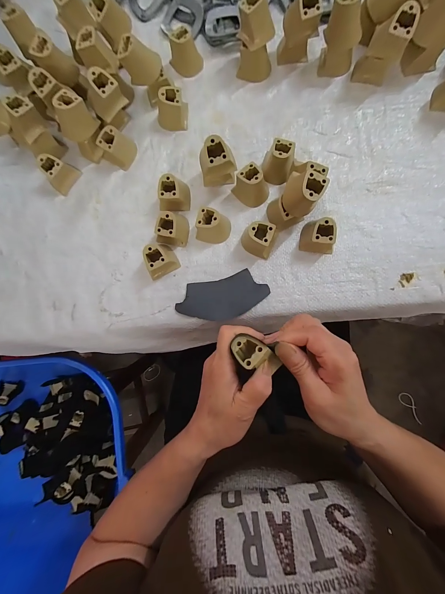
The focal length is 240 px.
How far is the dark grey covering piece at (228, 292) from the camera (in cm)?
32.6
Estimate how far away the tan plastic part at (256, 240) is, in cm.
31.4
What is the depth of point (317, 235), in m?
0.290
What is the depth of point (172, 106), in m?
0.320
